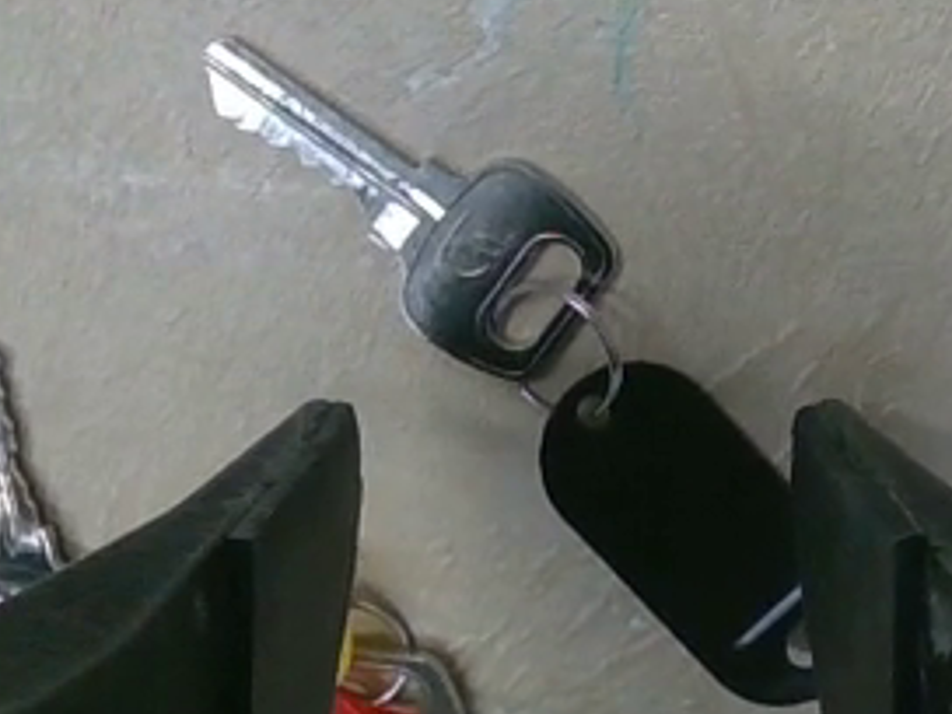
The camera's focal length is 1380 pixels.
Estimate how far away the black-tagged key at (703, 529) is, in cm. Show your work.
True size ≈ 2.3 cm
Opposite edges: (635, 594), (773, 465)
Size in the image = sqrt((773 - 635)^2 + (594 - 465)^2) = 189 px
Depth = focal length * true size / size in the image = 1380 * 2.3 / 189 = 16.8 cm
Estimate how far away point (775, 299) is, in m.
0.158
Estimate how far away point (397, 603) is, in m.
0.182
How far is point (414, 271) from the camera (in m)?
0.164
